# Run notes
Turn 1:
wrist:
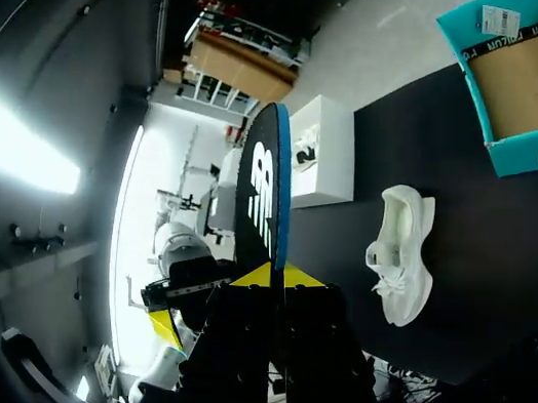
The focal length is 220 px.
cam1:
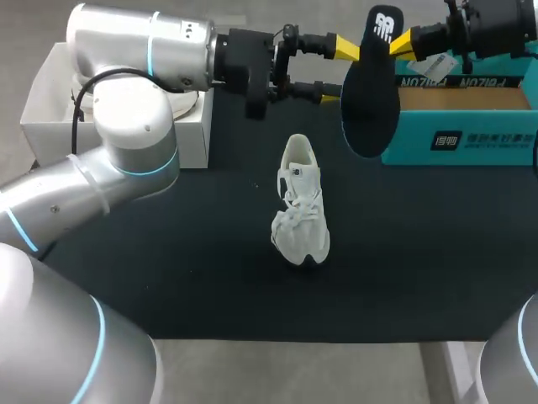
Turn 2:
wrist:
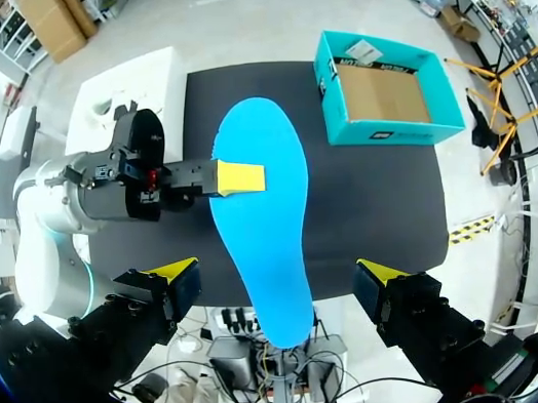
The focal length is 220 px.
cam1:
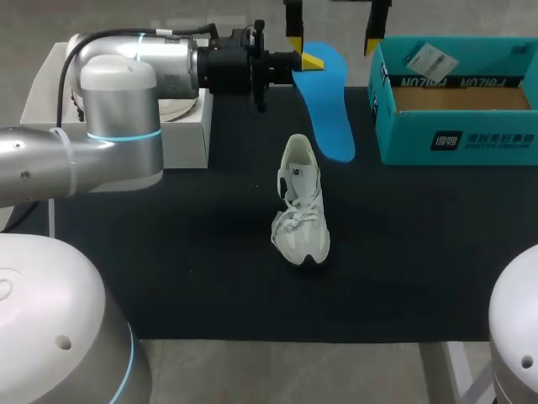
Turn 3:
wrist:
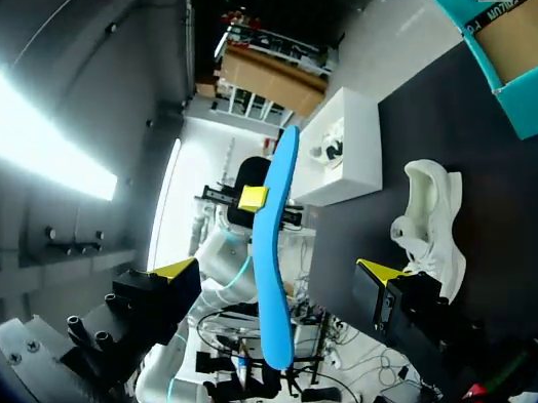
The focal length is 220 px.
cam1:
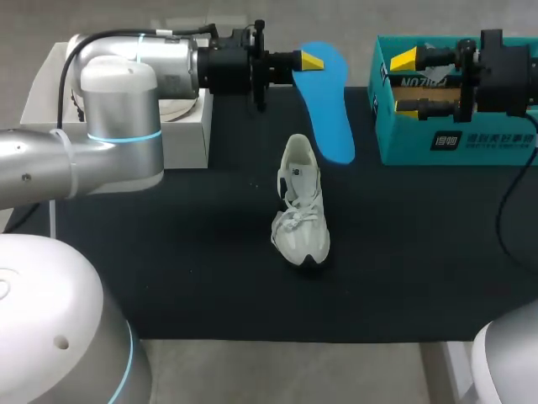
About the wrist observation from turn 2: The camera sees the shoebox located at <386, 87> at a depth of 56 cm.
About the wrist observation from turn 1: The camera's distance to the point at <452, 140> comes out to 32 cm.
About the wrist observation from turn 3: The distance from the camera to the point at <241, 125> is 520 cm.
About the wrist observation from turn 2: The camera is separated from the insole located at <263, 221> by 18 cm.
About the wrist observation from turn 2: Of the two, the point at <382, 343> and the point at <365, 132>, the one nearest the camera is the point at <365, 132>.
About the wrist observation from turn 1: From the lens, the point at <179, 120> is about 466 cm away.
